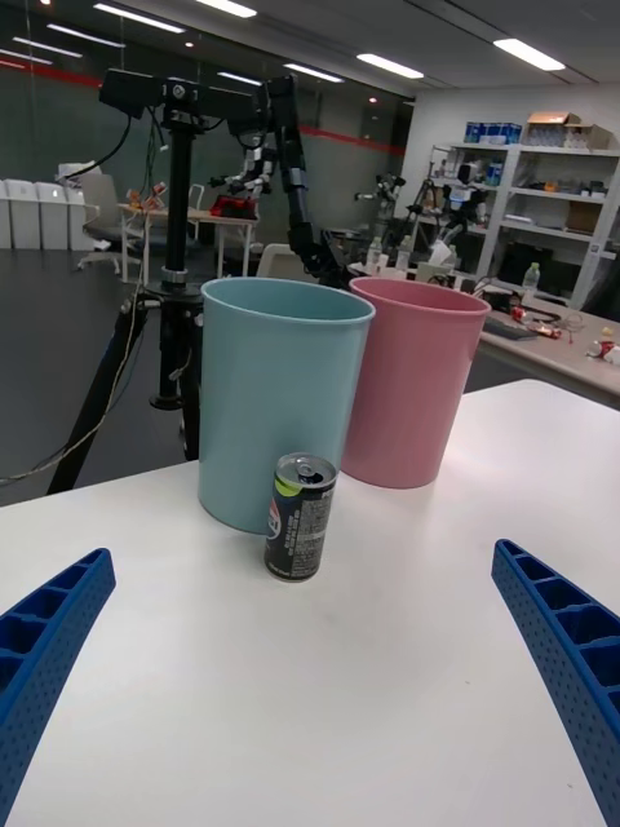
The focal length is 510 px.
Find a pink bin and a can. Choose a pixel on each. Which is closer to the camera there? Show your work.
Pink bin: at (419, 357), depth: about 53.9 cm
Can: at (300, 507), depth: about 41.7 cm
Depths: 41.7 < 53.9
Answer: can
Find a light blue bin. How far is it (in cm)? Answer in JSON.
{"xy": [270, 368], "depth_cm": 42.6}
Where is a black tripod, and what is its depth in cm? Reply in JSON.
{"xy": [180, 326], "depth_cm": 86.8}
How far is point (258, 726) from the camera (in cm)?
32.3
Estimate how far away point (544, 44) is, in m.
5.420
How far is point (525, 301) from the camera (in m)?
2.471
